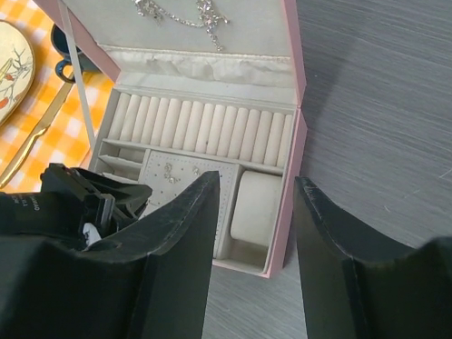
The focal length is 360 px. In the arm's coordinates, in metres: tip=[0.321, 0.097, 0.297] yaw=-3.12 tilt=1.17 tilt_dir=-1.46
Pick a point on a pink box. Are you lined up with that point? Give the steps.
Pink box: pixel (206, 99)
Going straight down, the gripper lands at: (309, 223)
Gap right in the image: about -0.101 m
Gap up in the image: about 0.128 m
Image right, in the arm's axes = (cos(yaw), sin(yaw)) = (cos(-3.12), sin(-3.12)) = (-1.000, -0.022)
Image up, in the arm's axes = (-sin(yaw), cos(yaw)) = (0.022, -1.000)
Move = gap right * image right + gap up * image up = -0.101 * (-1.000, -0.022) + 0.128 * (0.022, -1.000) = (0.104, -0.126) m
Target = tip + move = (0.321, 0.097) + (0.104, -0.126) = (0.425, -0.029) m
Length of the move = sqrt(0.104^2 + (-0.126)^2) = 0.163 m
Lined up (within 0.02 m)? 0.163 >= 0.02, so no
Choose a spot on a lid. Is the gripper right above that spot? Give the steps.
Lid: pixel (152, 17)
Going straight down, the gripper lands at: (309, 223)
Gap right in the image: about -0.121 m
Gap up in the image: about 0.171 m
Image right, in the arm's axes = (cos(yaw), sin(yaw)) = (cos(-3.12), sin(-3.12)) = (-1.000, -0.022)
Image up, in the arm's axes = (-sin(yaw), cos(yaw)) = (0.022, -1.000)
Move = gap right * image right + gap up * image up = -0.121 * (-1.000, -0.022) + 0.171 * (0.022, -1.000) = (0.125, -0.168) m
Target = tip + move = (0.321, 0.097) + (0.125, -0.168) = (0.446, -0.071) m
Length of the move = sqrt(0.125^2 + (-0.168)^2) = 0.209 m
Lined up (within 0.02 m)? 0.209 >= 0.02, so no
